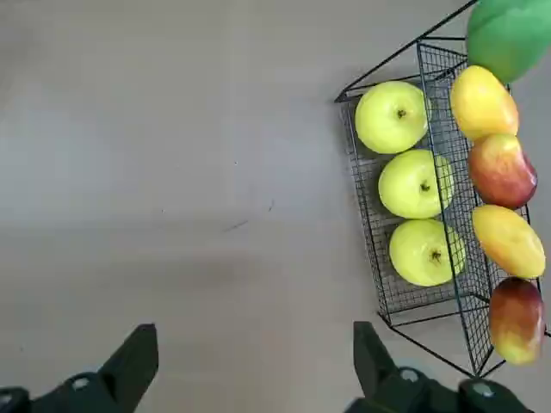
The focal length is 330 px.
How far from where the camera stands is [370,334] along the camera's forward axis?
0.126 meters

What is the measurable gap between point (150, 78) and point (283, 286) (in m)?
0.432

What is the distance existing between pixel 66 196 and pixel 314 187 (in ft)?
1.434

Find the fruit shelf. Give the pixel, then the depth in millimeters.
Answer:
(405,302), 597 millimeters

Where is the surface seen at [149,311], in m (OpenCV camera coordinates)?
(-0.229, 0.186, 0.598)

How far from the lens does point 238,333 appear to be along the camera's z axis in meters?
0.603

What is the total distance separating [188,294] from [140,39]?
0.454 m

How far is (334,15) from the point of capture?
57.2 cm

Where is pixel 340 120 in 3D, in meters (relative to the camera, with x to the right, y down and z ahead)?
(0.112, -0.153, 0.583)

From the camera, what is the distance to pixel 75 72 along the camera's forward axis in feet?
1.870

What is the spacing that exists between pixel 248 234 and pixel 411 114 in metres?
0.326

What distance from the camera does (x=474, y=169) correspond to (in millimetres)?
393

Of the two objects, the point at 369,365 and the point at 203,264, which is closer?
the point at 369,365

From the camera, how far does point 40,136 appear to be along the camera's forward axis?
1.887 ft

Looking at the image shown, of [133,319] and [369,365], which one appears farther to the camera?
[133,319]

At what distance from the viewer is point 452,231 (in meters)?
0.509

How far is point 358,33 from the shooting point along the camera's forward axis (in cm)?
57.4
